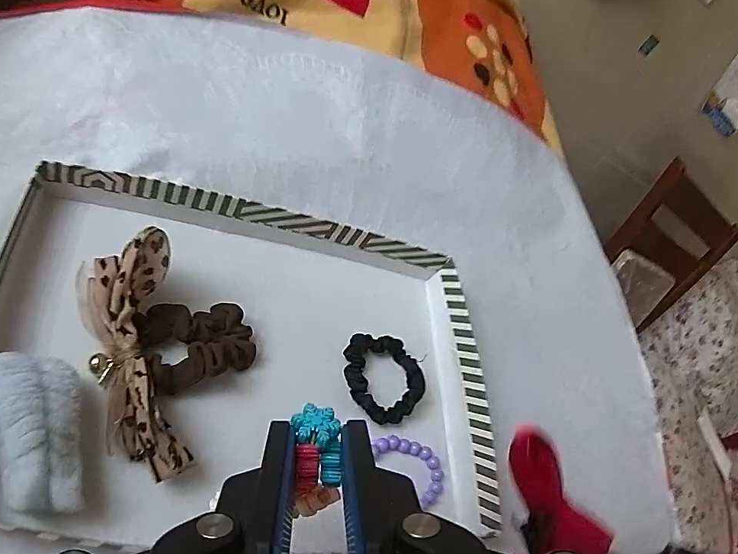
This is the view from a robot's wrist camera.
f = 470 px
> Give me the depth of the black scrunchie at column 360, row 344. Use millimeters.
Around 328 mm
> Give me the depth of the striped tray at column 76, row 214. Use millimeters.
Around 289 mm
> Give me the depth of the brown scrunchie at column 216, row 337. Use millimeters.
Around 278 mm
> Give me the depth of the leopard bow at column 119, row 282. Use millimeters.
Around 248 mm
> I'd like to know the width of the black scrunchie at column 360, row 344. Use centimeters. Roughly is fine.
Around 7 cm
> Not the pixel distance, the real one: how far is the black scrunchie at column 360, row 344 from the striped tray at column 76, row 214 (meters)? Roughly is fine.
Around 0.22 m
